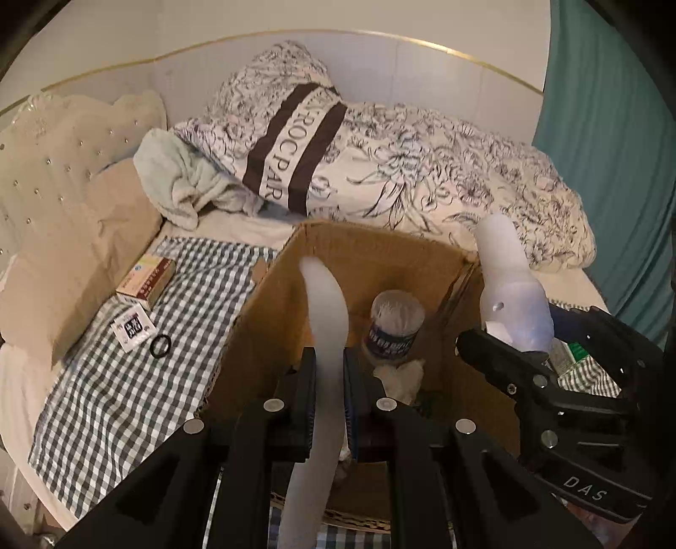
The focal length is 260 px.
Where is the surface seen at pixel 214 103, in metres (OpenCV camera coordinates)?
(-0.397, -0.657, 0.681)

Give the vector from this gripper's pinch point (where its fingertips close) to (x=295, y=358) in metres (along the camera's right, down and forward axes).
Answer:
(-0.042, 0.055, 0.199)

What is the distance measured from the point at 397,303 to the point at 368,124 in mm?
413

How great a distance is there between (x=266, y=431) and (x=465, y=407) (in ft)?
0.834

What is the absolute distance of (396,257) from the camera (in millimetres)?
303

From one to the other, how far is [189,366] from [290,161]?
37.9cm

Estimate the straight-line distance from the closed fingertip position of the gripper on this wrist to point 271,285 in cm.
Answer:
12.1

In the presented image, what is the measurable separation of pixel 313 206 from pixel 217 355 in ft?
1.017

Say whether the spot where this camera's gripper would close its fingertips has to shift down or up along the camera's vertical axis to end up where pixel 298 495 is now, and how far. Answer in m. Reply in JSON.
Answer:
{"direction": "down", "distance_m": 0.068}

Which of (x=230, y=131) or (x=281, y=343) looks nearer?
(x=281, y=343)

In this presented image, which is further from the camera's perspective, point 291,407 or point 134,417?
point 134,417

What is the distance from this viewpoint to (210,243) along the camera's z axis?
48.6 cm

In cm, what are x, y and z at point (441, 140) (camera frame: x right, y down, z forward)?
(28.0, -36.7, 51.8)

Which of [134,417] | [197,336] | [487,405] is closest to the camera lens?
[487,405]

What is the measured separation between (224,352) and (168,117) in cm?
167.5

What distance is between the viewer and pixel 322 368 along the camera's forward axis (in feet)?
0.373

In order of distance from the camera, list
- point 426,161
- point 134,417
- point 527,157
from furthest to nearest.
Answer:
point 527,157
point 426,161
point 134,417

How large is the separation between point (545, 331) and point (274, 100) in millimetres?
593

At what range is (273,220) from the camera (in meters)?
0.581

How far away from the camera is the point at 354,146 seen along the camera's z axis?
1.437 feet

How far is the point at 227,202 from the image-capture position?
1.853 ft

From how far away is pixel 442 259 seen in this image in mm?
287

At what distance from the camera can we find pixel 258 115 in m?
0.446

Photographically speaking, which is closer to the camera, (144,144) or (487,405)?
(487,405)

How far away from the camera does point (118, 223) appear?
0.390 metres

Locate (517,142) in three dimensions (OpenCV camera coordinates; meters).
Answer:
(0.667, -0.519, 0.618)

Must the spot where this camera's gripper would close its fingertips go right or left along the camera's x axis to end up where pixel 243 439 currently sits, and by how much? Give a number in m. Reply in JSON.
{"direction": "left", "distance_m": 0.023}
